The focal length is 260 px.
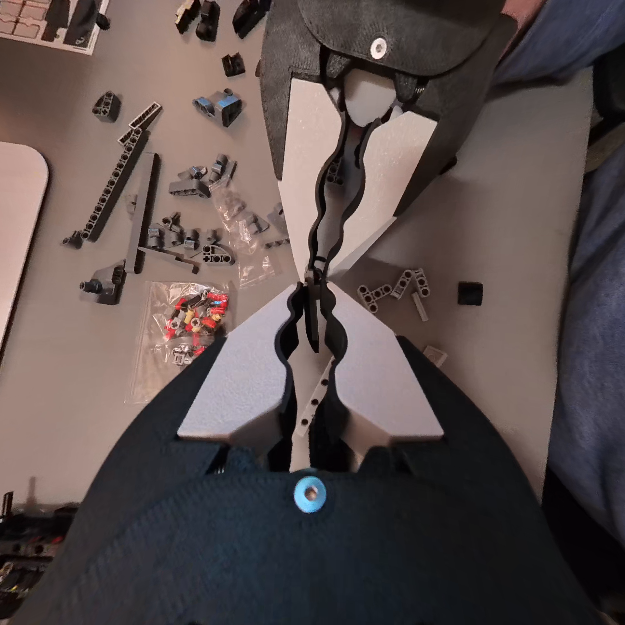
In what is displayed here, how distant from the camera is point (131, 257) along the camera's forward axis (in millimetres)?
209

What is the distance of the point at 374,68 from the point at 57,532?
0.334m

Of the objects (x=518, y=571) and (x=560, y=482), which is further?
(x=560, y=482)

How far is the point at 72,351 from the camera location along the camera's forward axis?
21.0 cm

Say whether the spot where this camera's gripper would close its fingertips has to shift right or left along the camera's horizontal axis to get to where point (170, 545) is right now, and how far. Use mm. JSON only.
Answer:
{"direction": "left", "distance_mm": 23}

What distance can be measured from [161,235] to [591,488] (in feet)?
1.242

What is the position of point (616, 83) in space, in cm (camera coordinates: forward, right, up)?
(20.1, 23.3, 17.5)

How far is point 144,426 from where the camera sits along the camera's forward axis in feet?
0.214

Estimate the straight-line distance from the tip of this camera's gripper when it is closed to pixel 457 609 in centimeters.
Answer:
13.0

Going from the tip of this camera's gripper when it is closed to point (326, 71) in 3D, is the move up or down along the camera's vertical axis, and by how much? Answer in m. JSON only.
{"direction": "up", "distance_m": 0.090}

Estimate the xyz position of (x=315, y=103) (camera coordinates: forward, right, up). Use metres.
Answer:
(0.113, 0.001, 0.090)

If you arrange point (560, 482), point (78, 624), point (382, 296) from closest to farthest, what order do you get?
point (78, 624) → point (382, 296) → point (560, 482)

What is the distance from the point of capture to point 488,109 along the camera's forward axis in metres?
0.217

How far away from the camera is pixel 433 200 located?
8.34 inches

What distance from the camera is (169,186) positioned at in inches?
8.72

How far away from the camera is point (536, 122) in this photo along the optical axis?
0.214 m

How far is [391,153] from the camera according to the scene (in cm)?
11.8

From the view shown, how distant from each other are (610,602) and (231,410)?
394 millimetres

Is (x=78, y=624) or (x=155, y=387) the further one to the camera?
(x=155, y=387)

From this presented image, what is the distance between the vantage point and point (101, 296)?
20.0 centimetres

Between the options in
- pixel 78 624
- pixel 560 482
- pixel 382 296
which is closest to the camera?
pixel 78 624

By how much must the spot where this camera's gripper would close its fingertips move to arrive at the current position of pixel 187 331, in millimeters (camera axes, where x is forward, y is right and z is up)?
(52, -97, -30)

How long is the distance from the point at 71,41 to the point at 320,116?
0.299 meters

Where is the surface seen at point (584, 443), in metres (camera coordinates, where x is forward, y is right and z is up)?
(0.183, 0.189, -0.091)

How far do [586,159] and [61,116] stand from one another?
461mm

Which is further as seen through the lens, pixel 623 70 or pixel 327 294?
pixel 623 70

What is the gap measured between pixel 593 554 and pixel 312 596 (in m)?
0.344
